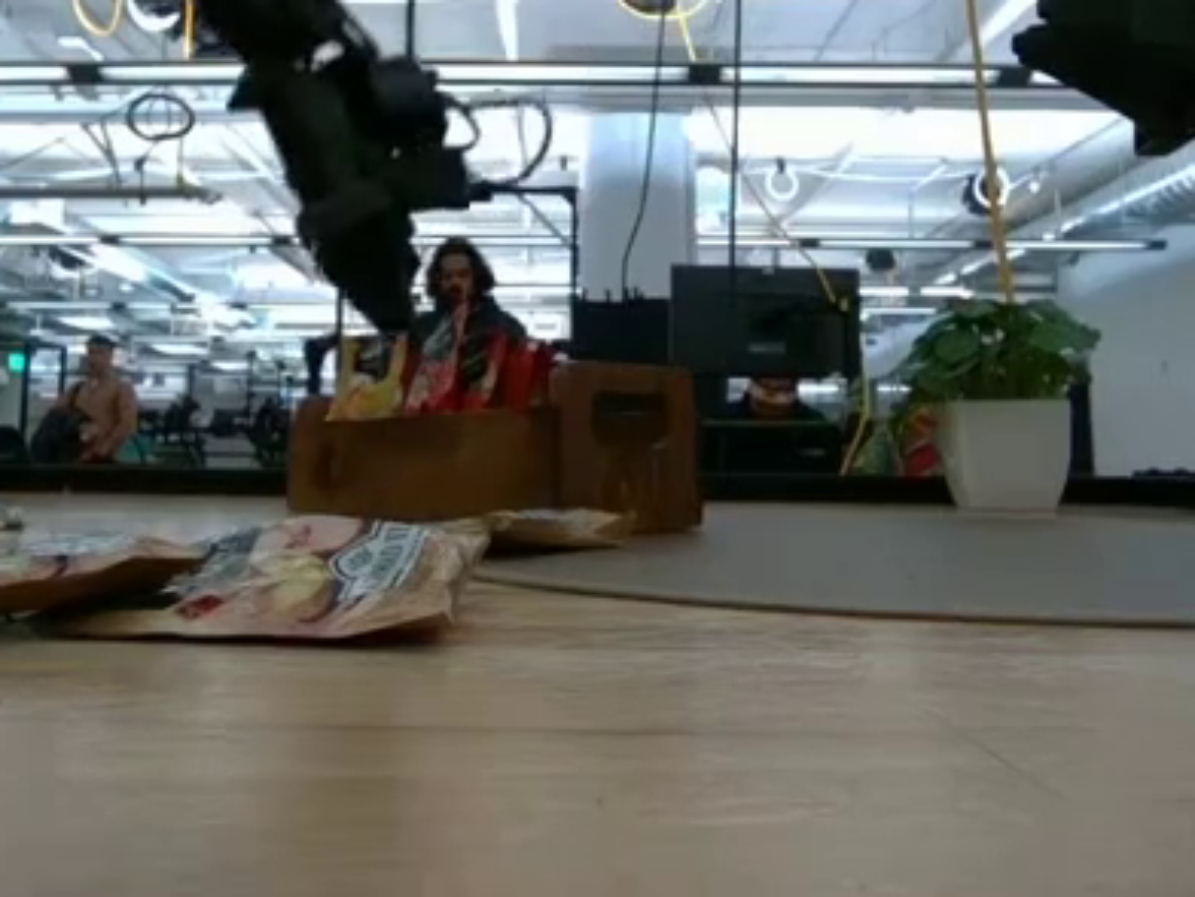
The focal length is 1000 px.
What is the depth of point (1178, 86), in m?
0.416
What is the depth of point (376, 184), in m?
0.580
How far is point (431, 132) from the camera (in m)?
0.735
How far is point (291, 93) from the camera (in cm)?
65.7
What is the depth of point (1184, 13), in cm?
36.9
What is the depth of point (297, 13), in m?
0.639
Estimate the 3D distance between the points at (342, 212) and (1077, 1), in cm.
38.1
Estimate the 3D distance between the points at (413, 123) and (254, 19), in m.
0.128
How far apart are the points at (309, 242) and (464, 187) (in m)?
0.122
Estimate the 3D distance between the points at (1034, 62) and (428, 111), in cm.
42.1
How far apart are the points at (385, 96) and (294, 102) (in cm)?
6.9
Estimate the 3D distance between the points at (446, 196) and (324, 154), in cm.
8.4
